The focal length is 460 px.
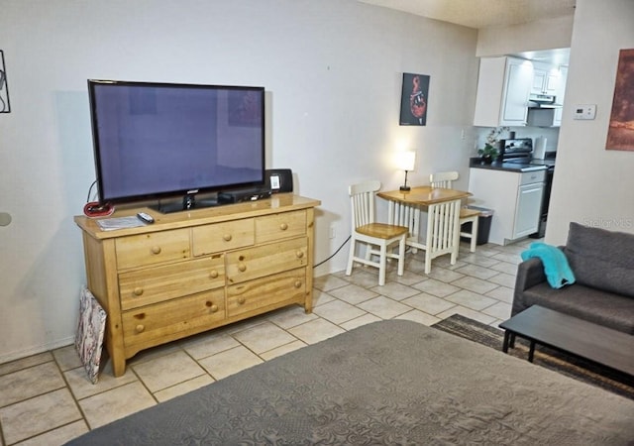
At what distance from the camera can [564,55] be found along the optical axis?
16.6ft

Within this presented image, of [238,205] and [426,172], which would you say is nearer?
[238,205]

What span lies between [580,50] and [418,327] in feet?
8.91

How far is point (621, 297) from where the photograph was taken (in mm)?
2920

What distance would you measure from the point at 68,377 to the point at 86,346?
19 cm

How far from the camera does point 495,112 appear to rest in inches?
206

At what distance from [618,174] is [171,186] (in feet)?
10.5

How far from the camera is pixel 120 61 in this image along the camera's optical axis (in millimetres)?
2820

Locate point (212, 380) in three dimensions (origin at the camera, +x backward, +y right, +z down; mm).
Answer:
(-2580, -588, 883)

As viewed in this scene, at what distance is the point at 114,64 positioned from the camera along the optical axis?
2.80 m

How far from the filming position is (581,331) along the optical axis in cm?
253

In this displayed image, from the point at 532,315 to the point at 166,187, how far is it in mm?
2350

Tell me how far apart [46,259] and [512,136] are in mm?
5552

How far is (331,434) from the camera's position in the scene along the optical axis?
4.45 feet

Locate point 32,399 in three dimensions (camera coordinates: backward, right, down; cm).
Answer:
(-237, -147, 91)

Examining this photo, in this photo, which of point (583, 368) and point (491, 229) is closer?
point (583, 368)

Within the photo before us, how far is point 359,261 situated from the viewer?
426cm

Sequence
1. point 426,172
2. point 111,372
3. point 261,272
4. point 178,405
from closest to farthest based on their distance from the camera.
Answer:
point 178,405
point 111,372
point 261,272
point 426,172

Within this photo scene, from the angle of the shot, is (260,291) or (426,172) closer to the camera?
(260,291)

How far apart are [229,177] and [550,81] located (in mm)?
4713

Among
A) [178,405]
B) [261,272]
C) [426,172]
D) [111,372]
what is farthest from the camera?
[426,172]

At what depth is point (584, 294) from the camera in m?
2.95

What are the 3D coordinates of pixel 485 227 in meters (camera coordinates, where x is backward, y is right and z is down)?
(-5.34, 1.97, 0.05)
